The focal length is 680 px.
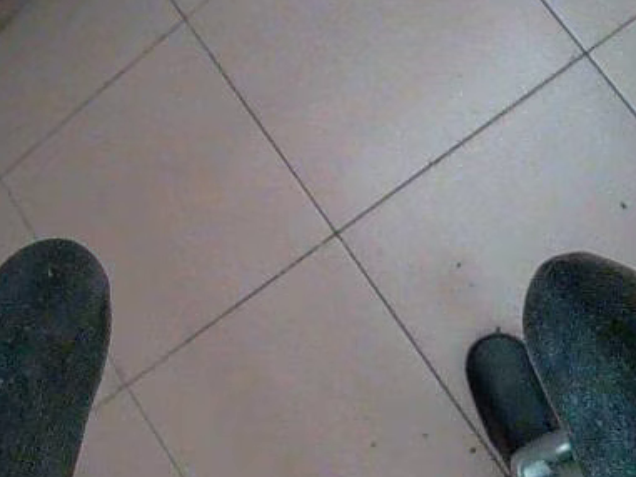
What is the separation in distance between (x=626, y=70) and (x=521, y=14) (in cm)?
11.3

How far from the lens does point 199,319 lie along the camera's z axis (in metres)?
0.735

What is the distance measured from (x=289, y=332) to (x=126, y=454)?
0.243 metres

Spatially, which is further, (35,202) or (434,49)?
(35,202)

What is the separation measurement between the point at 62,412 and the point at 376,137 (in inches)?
25.22

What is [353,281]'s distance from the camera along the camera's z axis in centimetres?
69.3

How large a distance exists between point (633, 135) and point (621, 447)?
0.638 metres

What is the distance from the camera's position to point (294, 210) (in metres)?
0.713

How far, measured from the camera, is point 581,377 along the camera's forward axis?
8.6 centimetres

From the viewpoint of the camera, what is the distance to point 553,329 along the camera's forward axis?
0.309ft

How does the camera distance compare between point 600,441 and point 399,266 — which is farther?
point 399,266

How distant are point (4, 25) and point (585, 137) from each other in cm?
67.6

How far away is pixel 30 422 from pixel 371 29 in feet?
2.253

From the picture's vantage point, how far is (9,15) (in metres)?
0.792

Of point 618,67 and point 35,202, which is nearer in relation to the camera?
point 618,67

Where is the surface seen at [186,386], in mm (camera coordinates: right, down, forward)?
(-147, 163, 729)

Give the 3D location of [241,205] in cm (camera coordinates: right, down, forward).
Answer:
(-8.5, -3.5, 72.6)

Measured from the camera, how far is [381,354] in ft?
2.242

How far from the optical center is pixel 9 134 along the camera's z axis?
803mm

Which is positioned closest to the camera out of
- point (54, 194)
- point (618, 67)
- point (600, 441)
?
point (600, 441)

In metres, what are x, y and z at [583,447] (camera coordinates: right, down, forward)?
(0.034, 0.027, 0.087)

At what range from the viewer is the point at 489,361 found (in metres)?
0.632

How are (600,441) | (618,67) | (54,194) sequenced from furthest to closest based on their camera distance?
1. (54,194)
2. (618,67)
3. (600,441)
